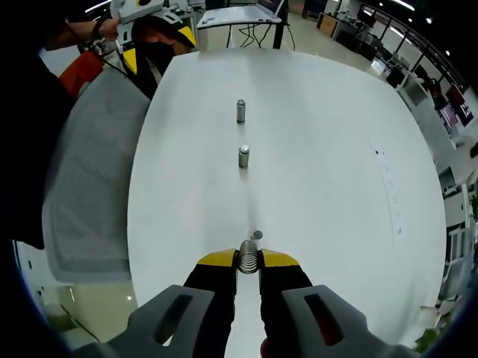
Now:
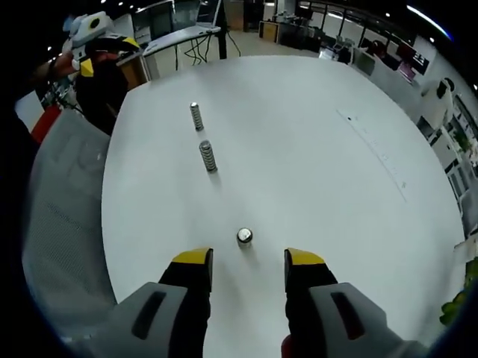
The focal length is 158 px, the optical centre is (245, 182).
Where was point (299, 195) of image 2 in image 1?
[307, 211]
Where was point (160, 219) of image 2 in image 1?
[187, 197]
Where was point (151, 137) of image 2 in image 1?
[192, 116]
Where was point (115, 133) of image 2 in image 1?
[155, 101]
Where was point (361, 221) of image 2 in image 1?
[349, 250]
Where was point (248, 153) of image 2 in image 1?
[278, 160]
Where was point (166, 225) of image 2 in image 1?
[192, 204]
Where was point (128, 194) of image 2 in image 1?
[161, 165]
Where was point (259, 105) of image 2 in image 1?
[300, 114]
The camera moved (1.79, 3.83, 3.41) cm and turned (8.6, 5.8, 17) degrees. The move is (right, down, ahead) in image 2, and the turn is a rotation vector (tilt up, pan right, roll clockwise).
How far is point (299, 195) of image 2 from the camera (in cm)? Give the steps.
Match in image 1: (307, 211)
Lens distortion: small
Corrected for the turn = (307, 211) rotated by (-8.6, -5.8, -17) degrees = (300, 217)
Shift in y = 217 − 195 = 22 px
Pixels from centre = 217 − 182 = 35 px
Depth = (focal length × move down − pixels from centre × move ahead) / shift = (158 × 3.83 − 35 × 3.41) / 22 = (605.14 − 119.35) / 22 = 485.79 / 22 = 22.1 cm
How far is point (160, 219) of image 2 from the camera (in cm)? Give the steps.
Match in image 1: (187, 197)
Lens distortion: too large to triangulate
Depth by eye ≈ 19.6 cm
